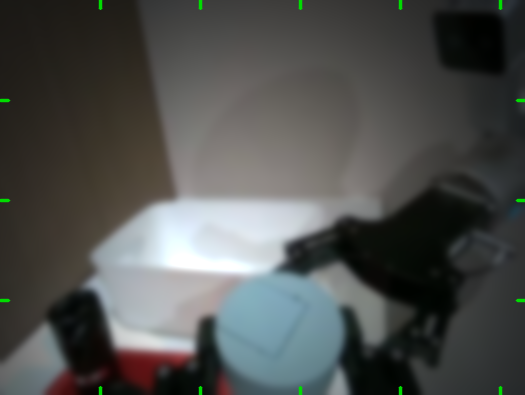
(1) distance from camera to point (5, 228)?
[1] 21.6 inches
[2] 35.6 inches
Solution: 1
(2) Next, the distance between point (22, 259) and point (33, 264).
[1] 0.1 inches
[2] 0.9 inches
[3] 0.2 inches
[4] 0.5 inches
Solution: 2
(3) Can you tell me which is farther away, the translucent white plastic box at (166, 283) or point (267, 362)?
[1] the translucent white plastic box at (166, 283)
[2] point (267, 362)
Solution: 1
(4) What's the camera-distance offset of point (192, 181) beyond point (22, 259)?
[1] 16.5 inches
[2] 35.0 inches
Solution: 1
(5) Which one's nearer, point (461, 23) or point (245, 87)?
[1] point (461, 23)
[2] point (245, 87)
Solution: 1
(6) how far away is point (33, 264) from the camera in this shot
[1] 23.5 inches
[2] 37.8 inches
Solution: 1
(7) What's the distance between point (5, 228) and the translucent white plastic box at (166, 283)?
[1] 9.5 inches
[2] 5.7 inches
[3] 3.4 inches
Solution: 1
